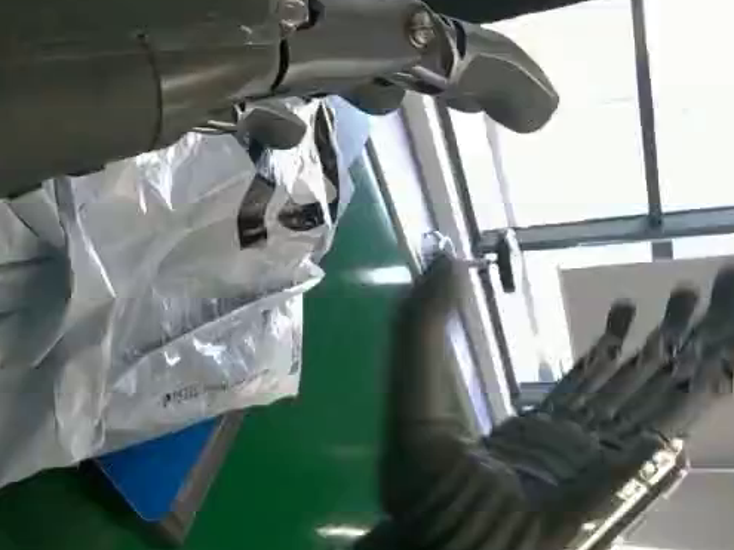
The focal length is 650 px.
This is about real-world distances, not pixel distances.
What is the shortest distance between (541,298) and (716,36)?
1.064 metres

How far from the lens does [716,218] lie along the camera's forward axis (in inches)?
85.55

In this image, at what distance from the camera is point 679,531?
8.008ft

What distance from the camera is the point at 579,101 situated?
217.4cm

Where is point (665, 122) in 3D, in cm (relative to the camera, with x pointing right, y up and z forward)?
(96.5, 49.7, 211.7)

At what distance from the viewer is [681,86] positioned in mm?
2052

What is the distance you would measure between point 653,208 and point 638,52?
52.3cm

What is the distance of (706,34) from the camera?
6.448ft

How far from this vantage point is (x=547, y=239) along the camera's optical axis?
239.8cm

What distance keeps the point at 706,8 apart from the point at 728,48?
14.0 cm

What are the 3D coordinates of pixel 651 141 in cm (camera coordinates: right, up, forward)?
(93.3, 44.0, 214.5)

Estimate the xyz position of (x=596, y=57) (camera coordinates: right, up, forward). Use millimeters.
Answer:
(741, 706, 2094)

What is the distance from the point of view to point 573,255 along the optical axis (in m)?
2.391

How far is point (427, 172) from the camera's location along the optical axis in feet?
6.968

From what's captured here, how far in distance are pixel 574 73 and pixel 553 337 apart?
1026mm

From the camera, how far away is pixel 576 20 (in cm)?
206.2
